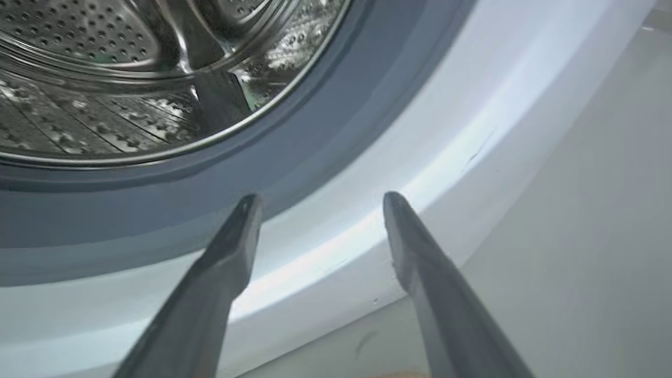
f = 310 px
- Distance (point <325, 227>, point <473, 22>) (cm): 17.0
- true distance point <506, 233> to point <306, 98> (cm): 48.3
- point <375, 66> distance from point <572, 45> (cm): 11.7
- point <506, 233> range from camera (cm): 55.0
- more distant of point <375, 66> / point <603, 246>: point <603, 246>
- camera depth of point <306, 98> (cm): 21.7
